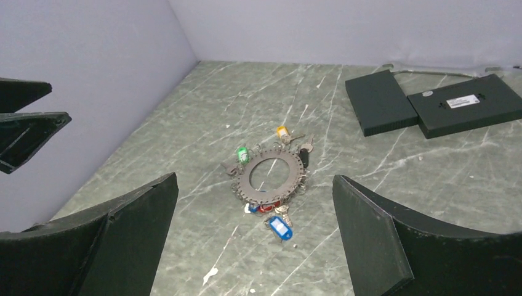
To bring the tool in line with the blue-tagged key at (279, 227), nudge it right.
The gripper's remaining advance to be level with the blue-tagged key at (279, 227) is 10.9 cm.
